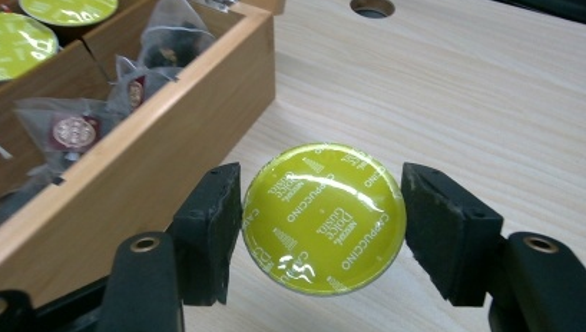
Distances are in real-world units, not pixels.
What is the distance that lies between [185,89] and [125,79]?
0.045 m

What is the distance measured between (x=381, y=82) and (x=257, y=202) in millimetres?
219

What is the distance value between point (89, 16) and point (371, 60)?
22.4 centimetres

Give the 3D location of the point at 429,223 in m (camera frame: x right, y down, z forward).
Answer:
(0.036, 0.015, 0.082)

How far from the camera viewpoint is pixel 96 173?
12.7 centimetres

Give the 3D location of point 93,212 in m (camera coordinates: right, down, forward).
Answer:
(-0.086, 0.020, 0.133)

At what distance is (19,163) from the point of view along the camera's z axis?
172 mm

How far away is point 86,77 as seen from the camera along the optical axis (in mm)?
186

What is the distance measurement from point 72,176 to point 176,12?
119 mm

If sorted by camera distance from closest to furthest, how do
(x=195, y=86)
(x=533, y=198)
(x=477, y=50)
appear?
1. (x=195, y=86)
2. (x=533, y=198)
3. (x=477, y=50)

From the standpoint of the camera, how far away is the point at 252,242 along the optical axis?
0.292ft

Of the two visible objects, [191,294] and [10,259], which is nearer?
[191,294]

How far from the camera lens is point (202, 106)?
172mm

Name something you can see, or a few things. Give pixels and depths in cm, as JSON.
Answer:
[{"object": "green-lidded coffee capsule", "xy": [323, 216], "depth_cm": 8.8}]

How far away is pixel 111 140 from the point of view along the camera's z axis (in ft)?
0.445

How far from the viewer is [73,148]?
0.139m

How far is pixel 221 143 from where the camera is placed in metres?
0.208

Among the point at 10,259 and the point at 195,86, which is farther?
the point at 195,86
